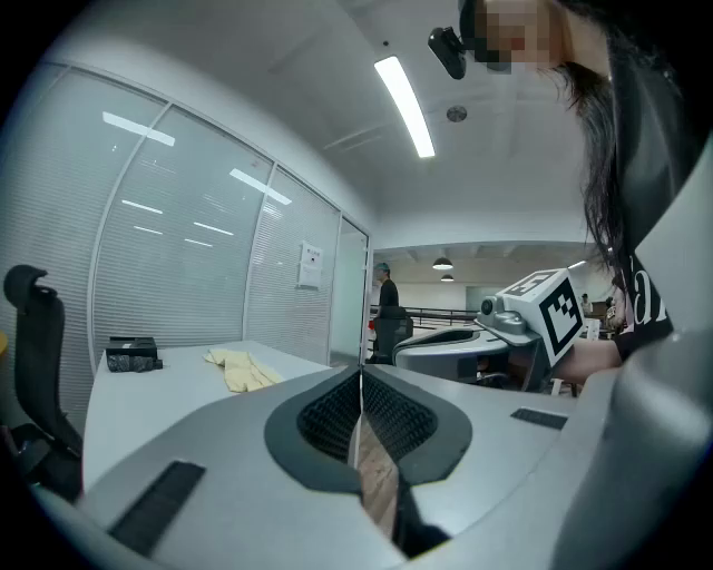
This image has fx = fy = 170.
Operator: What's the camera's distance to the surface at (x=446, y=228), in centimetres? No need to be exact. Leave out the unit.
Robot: 251
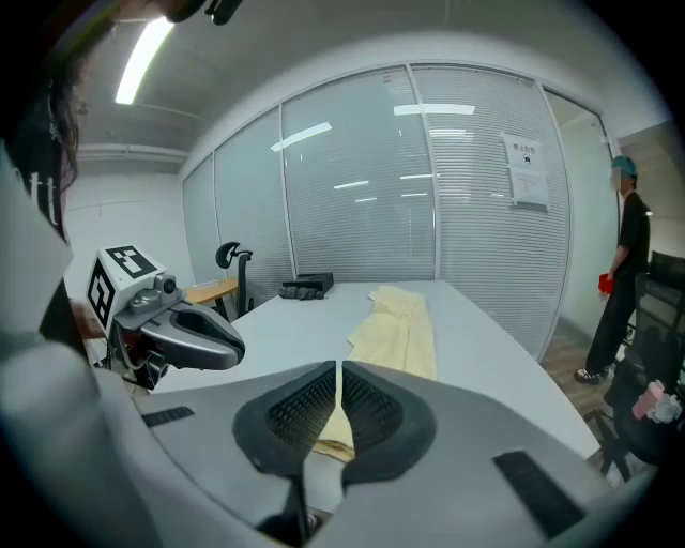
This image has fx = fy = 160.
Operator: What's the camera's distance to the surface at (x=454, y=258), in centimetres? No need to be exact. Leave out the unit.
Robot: 89
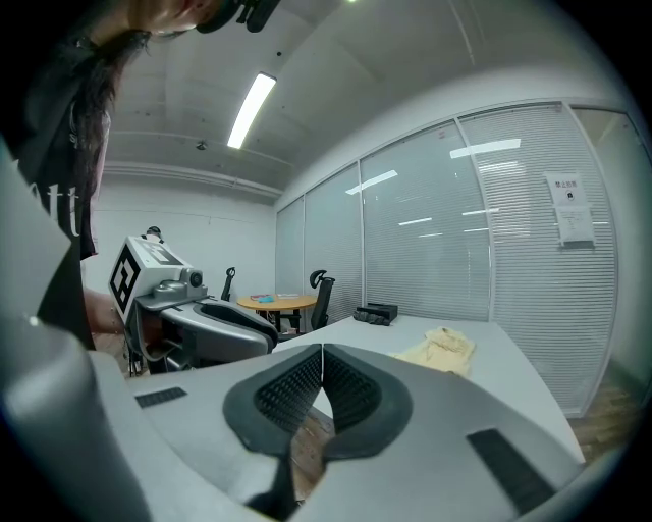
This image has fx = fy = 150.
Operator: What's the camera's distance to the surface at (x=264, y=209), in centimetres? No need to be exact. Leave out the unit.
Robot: 289
